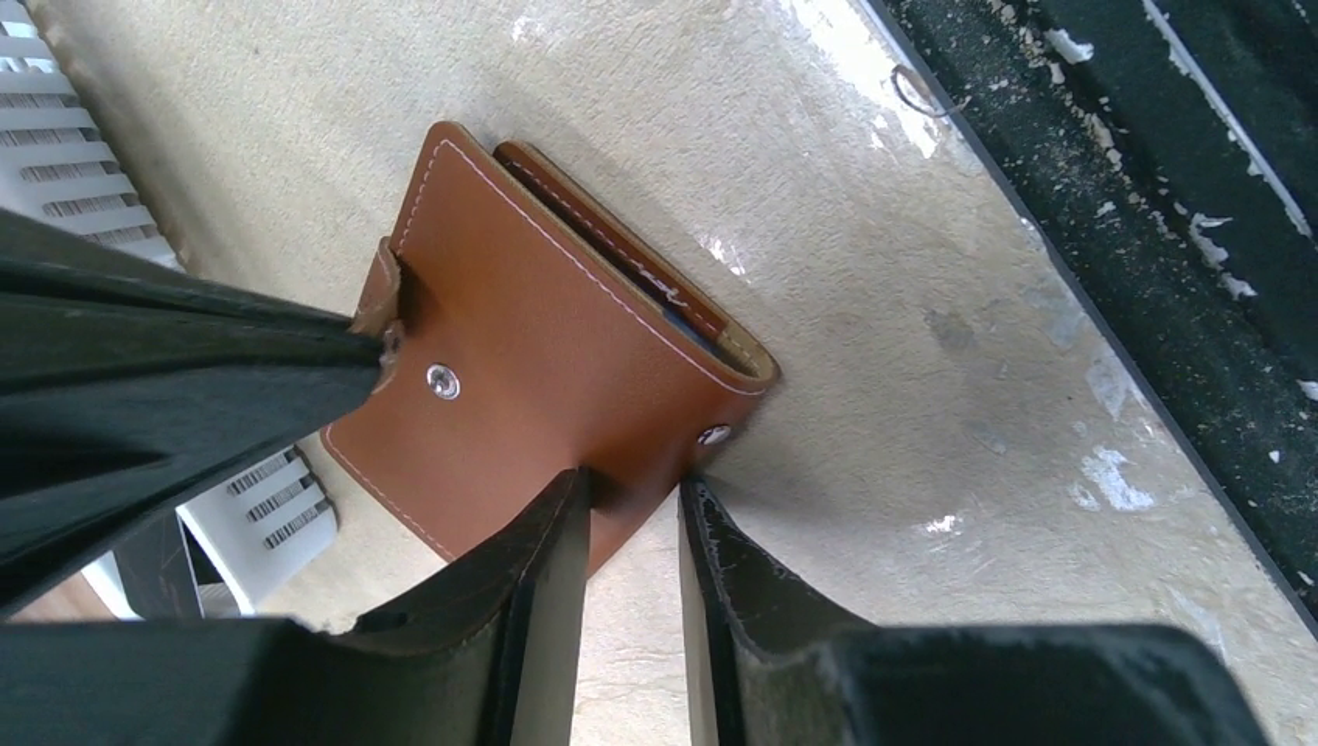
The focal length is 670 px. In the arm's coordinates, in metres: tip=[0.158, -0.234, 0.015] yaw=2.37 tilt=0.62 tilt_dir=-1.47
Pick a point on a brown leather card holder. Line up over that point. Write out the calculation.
Brown leather card holder: pixel (569, 361)
Where the gripper would land: (633, 488)
Error right in the image ≈ -0.009 m
Error up in the image ≈ 0.032 m
Image right, in the arm's axes = (cos(yaw), sin(yaw)) = (cos(2.37), sin(2.37)) = (-0.717, 0.697)
Image up, in the arm's axes = (-sin(yaw), cos(yaw)) = (-0.697, -0.717)
Move = error right * image right + error up * image up = -0.009 * (-0.717, 0.697) + 0.032 * (-0.697, -0.717) = (-0.016, -0.029) m
New position = tip + move = (0.158, -0.234) + (-0.016, -0.029) = (0.142, -0.263) m
Length of the move = sqrt((-0.016)^2 + (-0.029)^2) = 0.033 m
Lined up before the move (within 0.02 m)? 0.033 >= 0.02, so no
